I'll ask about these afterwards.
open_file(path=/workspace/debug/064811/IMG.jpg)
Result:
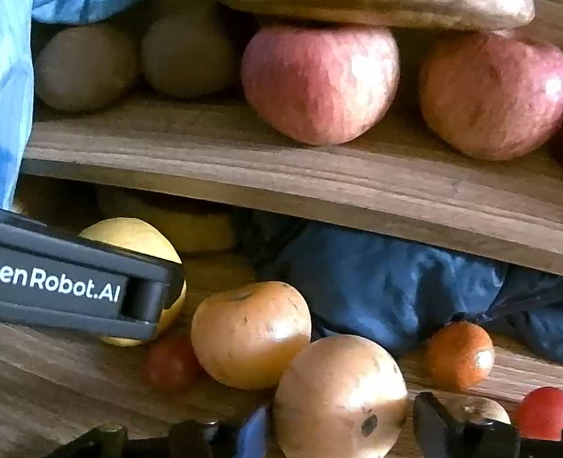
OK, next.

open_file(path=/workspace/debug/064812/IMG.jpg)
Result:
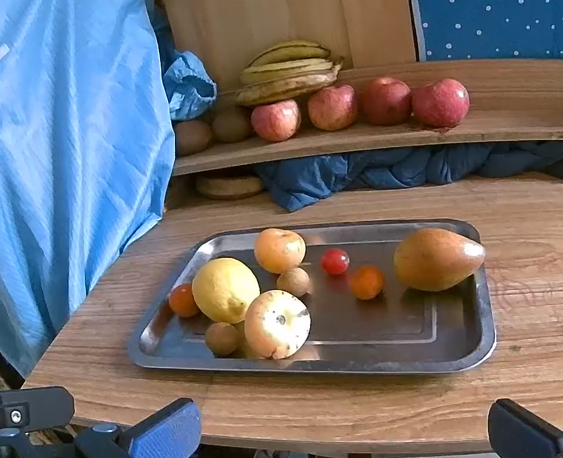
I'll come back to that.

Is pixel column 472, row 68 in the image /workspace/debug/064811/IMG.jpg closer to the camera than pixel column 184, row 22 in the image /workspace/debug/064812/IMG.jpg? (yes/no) Yes
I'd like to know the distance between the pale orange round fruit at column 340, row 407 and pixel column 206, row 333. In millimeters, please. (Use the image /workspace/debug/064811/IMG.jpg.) 59
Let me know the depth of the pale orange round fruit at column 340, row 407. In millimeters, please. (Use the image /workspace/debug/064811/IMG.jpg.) 132
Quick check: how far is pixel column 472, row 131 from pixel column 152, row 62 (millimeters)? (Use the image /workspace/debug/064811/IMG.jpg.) 153
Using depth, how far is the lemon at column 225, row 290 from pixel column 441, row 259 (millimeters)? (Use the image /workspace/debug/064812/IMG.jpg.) 172
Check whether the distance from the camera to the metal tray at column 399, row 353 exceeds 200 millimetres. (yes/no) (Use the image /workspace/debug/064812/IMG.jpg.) Yes
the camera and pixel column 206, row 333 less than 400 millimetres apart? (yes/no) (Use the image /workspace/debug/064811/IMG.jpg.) Yes
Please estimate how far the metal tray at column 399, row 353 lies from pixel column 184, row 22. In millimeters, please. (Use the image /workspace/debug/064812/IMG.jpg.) 565
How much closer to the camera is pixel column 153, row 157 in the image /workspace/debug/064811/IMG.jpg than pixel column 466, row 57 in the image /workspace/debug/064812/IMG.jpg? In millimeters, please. 344
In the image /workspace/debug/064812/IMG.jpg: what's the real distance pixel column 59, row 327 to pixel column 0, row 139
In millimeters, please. 242
